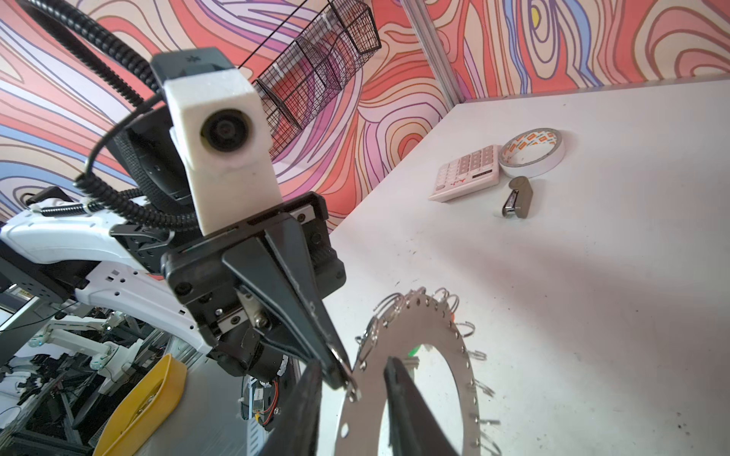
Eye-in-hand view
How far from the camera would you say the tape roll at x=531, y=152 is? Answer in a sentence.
I'd estimate 422 millimetres.

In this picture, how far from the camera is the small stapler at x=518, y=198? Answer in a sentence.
The depth is 375 millimetres.

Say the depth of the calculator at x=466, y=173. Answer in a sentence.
It's roughly 481 millimetres from the lens.

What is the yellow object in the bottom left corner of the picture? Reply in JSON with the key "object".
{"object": "yellow plastic bin"}

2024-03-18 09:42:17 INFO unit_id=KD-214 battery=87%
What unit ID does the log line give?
KD-214

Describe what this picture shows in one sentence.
A robot arm with a black gripper reaches over a white table holding a few office items, with a colourful swirling pattern on the wall behind.

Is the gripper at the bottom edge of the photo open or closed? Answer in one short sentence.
The gripper is open.

